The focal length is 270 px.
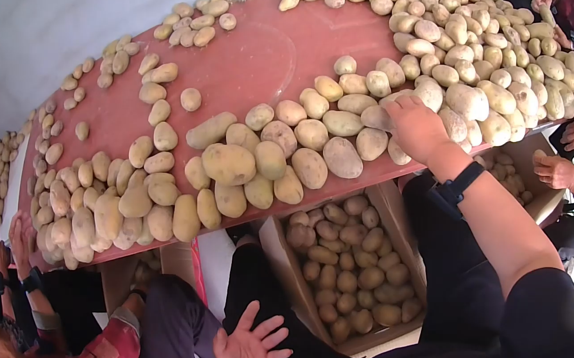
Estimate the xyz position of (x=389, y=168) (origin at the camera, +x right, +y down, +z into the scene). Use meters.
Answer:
(0.197, -0.020, 0.502)

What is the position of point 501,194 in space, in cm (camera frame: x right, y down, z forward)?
(27.2, 2.1, 27.2)

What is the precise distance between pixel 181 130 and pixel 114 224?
27.0 cm

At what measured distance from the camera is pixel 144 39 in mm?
779

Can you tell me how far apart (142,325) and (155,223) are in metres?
0.263

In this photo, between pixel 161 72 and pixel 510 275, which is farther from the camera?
pixel 161 72

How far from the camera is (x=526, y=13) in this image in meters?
0.484

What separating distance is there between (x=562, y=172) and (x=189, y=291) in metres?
0.896

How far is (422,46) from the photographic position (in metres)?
0.517

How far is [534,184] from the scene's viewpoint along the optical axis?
2.292 ft

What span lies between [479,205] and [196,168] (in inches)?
19.09

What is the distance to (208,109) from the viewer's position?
0.615 m

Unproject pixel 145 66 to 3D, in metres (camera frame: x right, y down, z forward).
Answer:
(-0.434, -0.321, 0.681)

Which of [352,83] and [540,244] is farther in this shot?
[352,83]

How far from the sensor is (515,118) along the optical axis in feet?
1.403

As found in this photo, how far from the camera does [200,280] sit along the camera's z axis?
0.854 meters

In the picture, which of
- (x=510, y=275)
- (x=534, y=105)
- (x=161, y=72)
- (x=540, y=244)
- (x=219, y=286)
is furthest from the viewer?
(x=219, y=286)

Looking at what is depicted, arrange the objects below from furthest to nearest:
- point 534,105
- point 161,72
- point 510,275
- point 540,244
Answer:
point 161,72 → point 534,105 → point 510,275 → point 540,244

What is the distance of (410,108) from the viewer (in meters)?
0.387

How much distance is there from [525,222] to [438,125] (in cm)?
19.7

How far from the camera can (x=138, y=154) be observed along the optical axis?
0.538 meters

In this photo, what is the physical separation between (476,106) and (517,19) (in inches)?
19.08

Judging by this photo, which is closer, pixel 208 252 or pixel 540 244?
pixel 540 244
